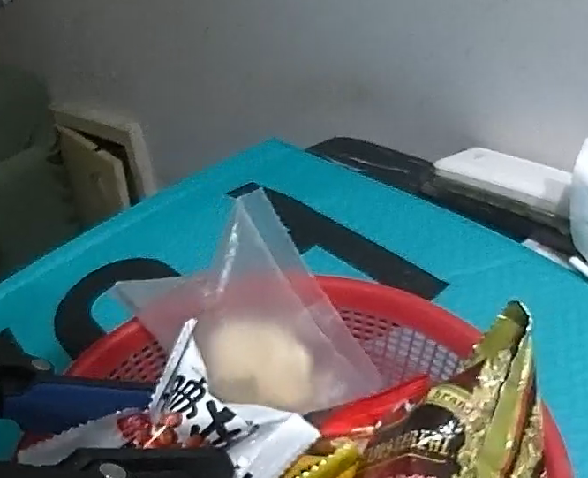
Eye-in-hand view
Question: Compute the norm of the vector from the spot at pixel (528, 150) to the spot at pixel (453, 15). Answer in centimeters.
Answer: 12.0

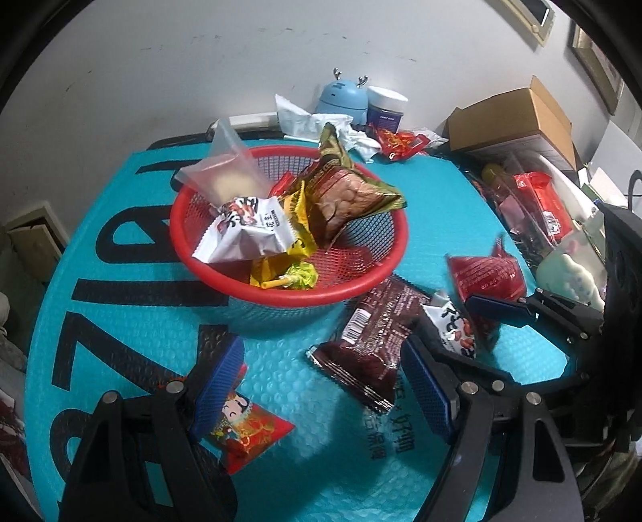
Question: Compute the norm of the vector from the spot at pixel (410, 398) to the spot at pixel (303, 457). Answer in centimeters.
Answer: 8.7

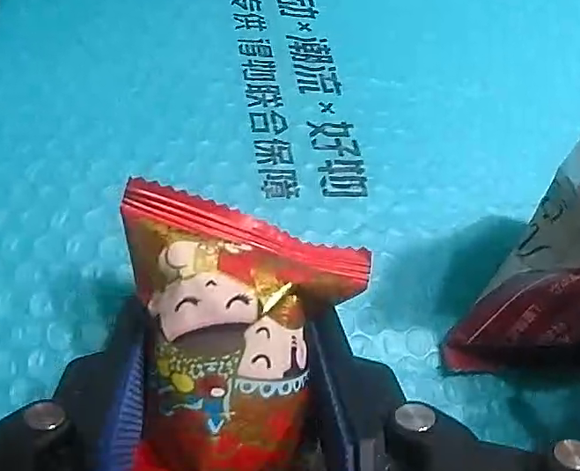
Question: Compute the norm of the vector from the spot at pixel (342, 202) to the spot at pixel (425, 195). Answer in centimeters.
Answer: 2.9

